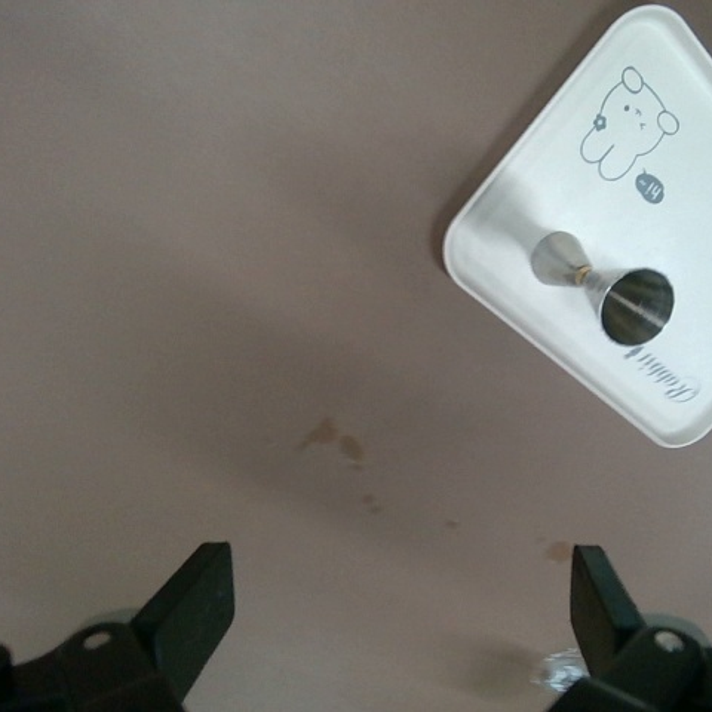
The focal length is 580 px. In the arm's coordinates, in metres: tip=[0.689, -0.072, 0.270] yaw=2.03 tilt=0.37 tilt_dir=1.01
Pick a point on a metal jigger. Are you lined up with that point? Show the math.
Metal jigger: at (632, 300)
Spot straight below the gripper: (344, 304)
Gap right in the picture ≈ 0.154 m
Gap up in the picture ≈ 0.025 m
Picture right, in the arm's axes = (cos(yaw), sin(yaw)) = (cos(2.03), sin(2.03)) = (-0.443, 0.896)
Picture up, in the arm's axes = (-sin(yaw), cos(yaw)) = (-0.896, -0.443)
Move = gap right × picture right + gap up × picture up = 0.154 × (-0.443, 0.896) + 0.025 × (-0.896, -0.443) = (-0.091, 0.127) m
New position = tip + move = (0.689, -0.072) + (-0.091, 0.127) = (0.598, 0.055) m
Distance to move = √((-0.091)² + 0.127²) = 0.156 m
Lined up (within 0.02 m)? 0.156 ≥ 0.02, so no
